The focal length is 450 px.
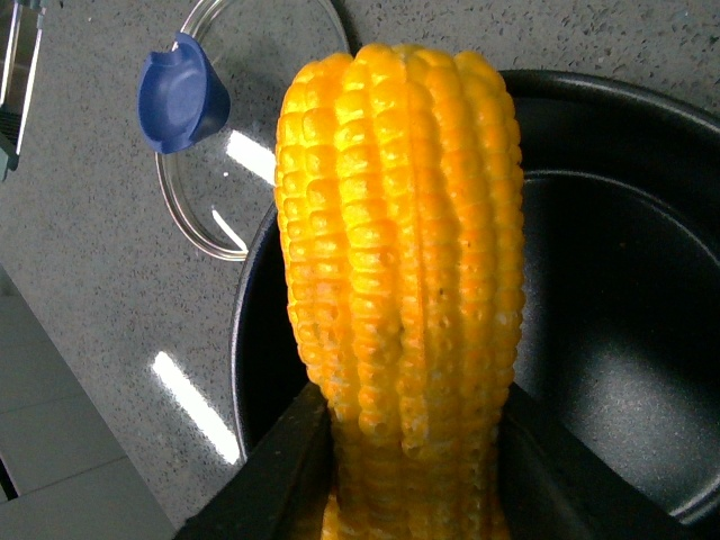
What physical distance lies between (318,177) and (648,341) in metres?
0.135

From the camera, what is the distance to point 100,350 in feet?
1.281

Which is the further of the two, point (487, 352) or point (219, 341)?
point (219, 341)

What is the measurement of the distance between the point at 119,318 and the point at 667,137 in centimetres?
38.6

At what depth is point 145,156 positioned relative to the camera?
13.28 inches

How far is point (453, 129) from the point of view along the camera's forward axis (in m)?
0.075

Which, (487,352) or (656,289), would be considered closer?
(487,352)

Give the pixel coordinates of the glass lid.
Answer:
(242, 158)

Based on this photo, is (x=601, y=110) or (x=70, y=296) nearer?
(x=601, y=110)

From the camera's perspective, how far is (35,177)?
462mm

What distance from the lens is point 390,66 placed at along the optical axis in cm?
7.7

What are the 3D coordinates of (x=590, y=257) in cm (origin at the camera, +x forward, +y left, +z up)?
(16.2, -8.3, 0.7)

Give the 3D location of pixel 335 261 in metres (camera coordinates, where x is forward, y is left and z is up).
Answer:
(0.078, 0.004, 0.002)

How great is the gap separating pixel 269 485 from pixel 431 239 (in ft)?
0.147

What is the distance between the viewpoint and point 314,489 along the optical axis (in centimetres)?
7.2

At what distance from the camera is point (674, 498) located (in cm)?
15.0

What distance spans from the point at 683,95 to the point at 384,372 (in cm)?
14.6

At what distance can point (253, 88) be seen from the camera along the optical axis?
26.5 centimetres
